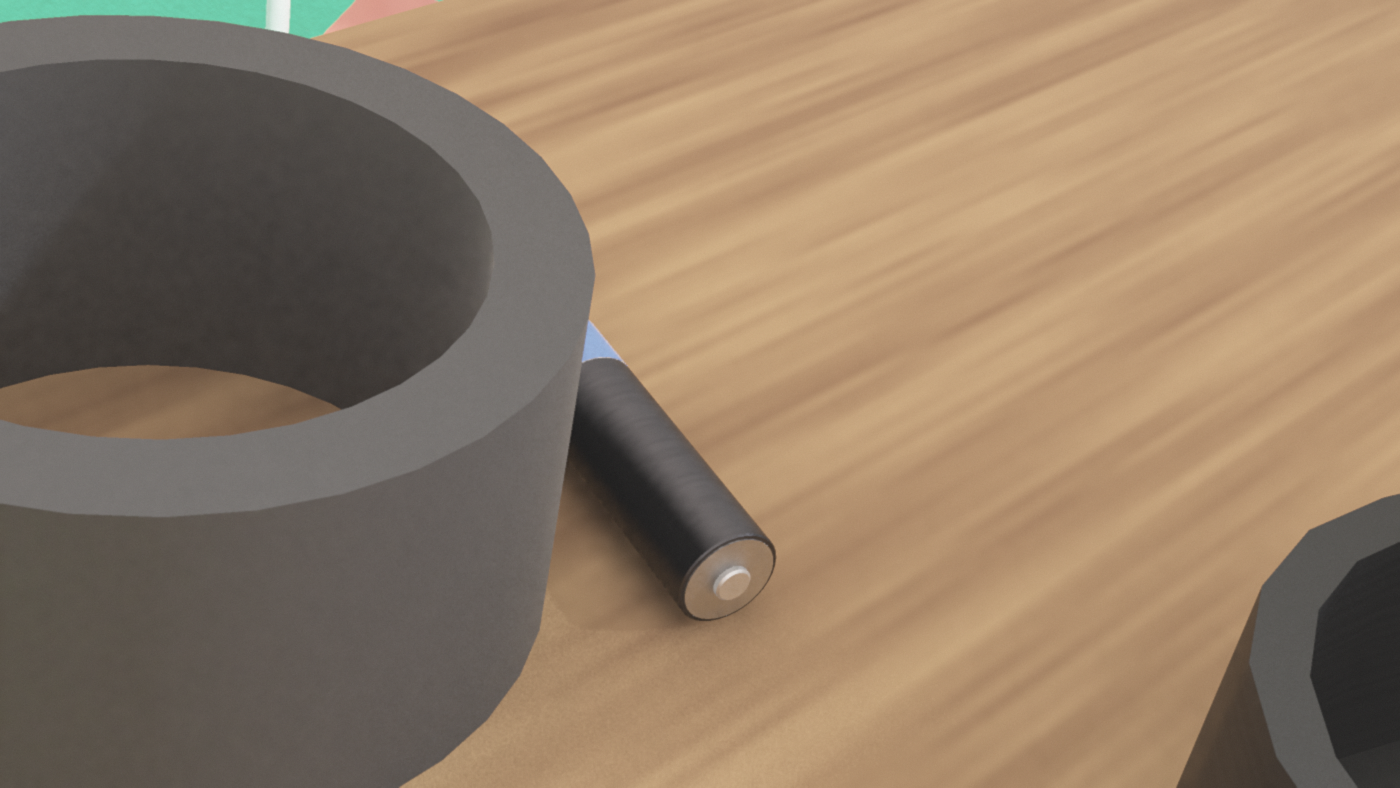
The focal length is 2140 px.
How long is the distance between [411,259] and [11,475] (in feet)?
0.263

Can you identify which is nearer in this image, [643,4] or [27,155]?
[27,155]

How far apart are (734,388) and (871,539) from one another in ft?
0.117

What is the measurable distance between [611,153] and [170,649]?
0.169 meters

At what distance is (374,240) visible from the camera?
0.277m

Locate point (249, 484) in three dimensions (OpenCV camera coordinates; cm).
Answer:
(-4.4, 0.9, 20.7)

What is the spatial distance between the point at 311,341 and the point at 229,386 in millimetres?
14

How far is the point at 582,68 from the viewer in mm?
385

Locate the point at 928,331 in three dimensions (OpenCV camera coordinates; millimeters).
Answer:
(36, -10, 334)

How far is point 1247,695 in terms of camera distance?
0.218 m

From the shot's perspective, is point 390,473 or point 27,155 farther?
point 27,155

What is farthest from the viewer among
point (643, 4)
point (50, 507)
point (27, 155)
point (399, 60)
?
point (643, 4)

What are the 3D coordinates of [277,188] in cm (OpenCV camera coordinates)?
(-5.5, -2.7, 27.9)

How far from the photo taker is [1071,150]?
0.389 m

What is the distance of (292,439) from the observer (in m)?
0.213

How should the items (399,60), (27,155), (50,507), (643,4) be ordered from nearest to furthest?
(50,507) → (27,155) → (399,60) → (643,4)

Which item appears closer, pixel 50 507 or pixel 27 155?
pixel 50 507

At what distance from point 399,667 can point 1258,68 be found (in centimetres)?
26.5

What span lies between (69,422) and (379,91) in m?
0.062

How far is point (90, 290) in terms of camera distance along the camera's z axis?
28.6cm

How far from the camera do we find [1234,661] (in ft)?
0.759

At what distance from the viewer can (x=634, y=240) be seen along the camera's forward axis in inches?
13.46

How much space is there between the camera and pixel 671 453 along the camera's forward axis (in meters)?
0.276
